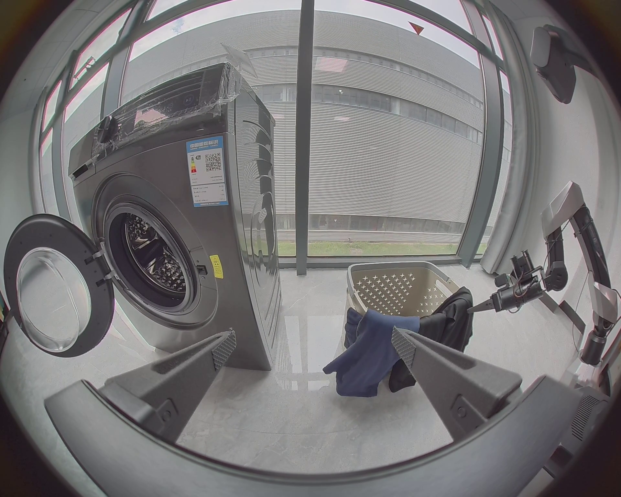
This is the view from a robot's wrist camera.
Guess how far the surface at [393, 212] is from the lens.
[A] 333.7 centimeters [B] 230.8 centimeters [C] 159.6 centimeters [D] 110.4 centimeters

D

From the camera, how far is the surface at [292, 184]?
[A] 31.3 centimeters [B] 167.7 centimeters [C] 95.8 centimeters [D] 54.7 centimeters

C

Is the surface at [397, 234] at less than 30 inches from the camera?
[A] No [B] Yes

A

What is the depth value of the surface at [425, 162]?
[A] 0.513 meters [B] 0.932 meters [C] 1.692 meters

B

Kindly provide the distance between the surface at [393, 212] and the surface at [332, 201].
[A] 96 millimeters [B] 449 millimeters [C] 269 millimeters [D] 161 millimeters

B

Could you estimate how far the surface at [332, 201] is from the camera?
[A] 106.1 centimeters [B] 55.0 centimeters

A

